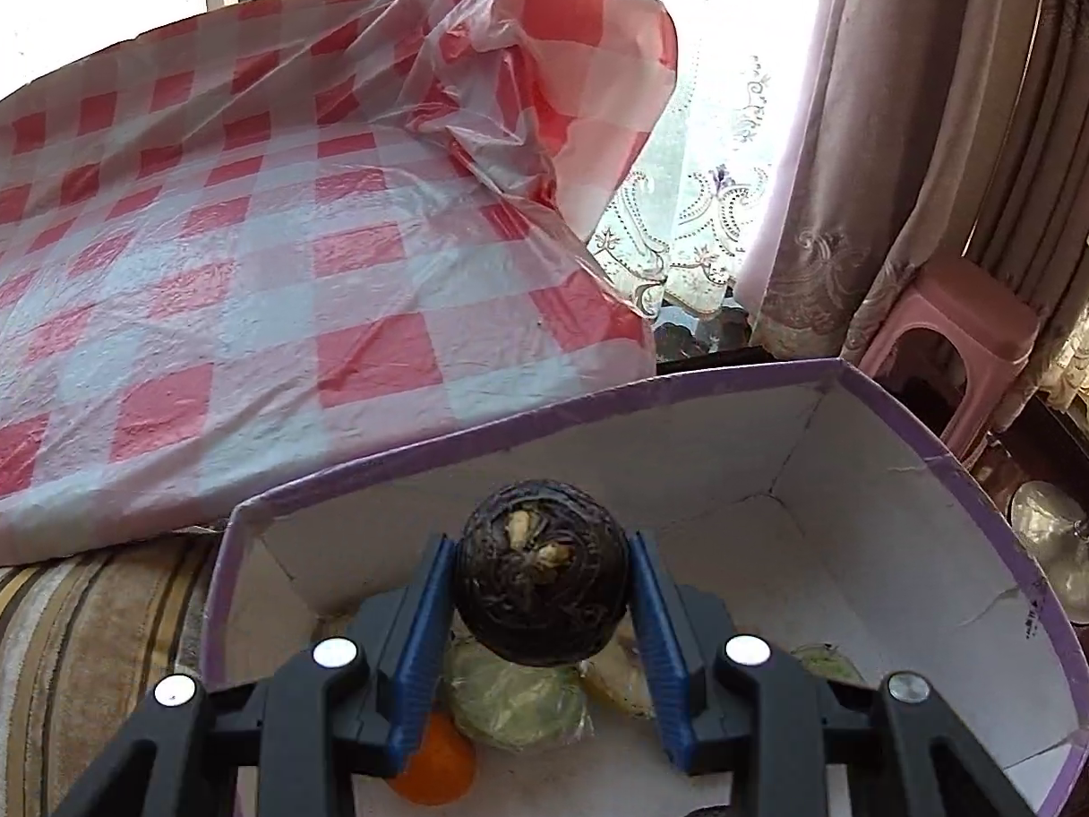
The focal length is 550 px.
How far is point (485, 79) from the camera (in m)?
0.361
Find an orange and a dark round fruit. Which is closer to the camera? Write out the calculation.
Orange: at (439, 771), depth ≈ 18.9 cm
Dark round fruit: at (538, 585), depth ≈ 10.2 cm
Depths: 10.2 < 18.9
Answer: dark round fruit
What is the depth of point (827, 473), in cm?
28.8
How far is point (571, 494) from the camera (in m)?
0.117
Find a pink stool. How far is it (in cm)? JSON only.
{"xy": [951, 298], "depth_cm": 78.5}
